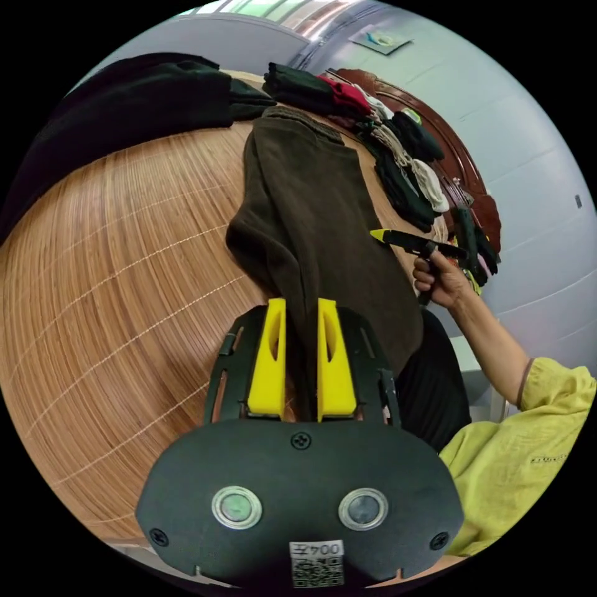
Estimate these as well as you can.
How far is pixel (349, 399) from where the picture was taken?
0.065 m
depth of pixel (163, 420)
0.108 m
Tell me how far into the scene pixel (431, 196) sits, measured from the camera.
0.658 m
